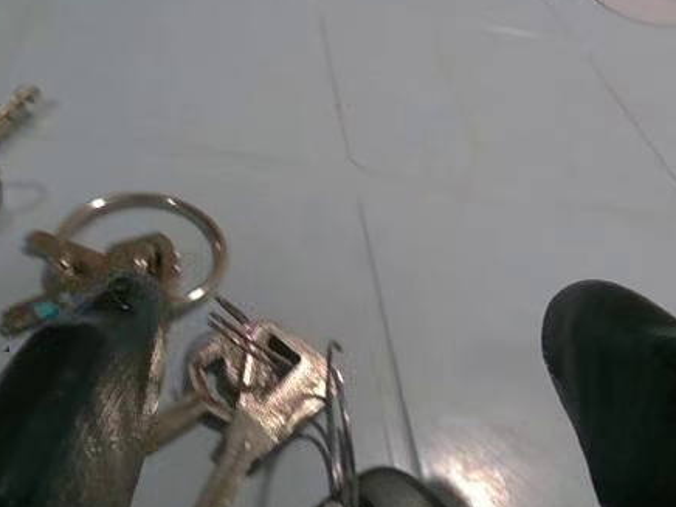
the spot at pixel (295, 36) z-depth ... 0.238 m
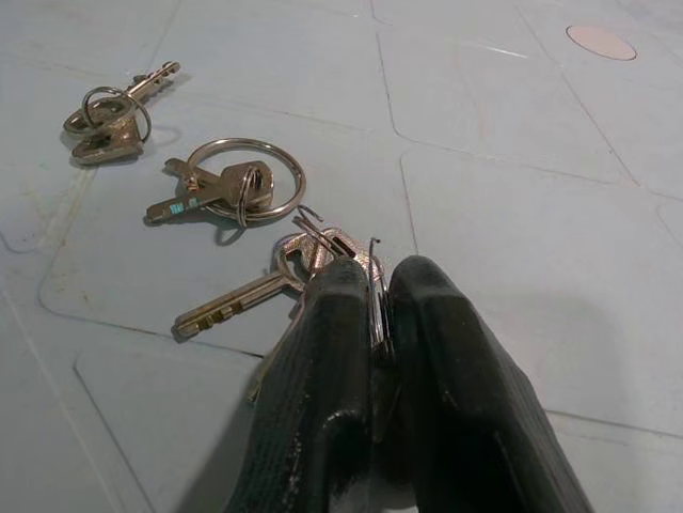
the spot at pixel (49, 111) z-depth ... 0.151 m
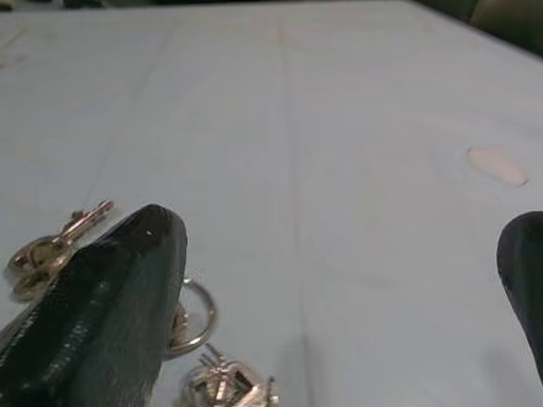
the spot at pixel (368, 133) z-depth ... 0.385 m
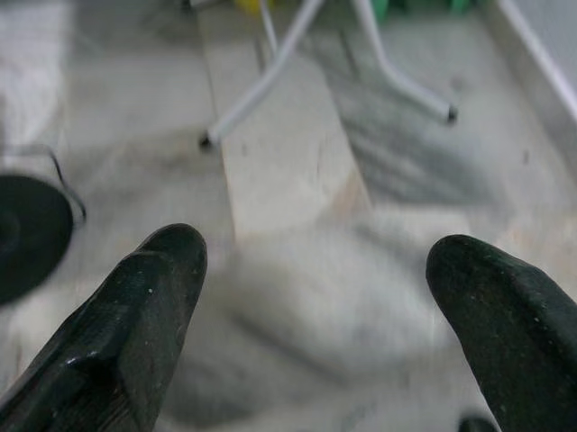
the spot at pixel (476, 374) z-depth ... 0.079 m
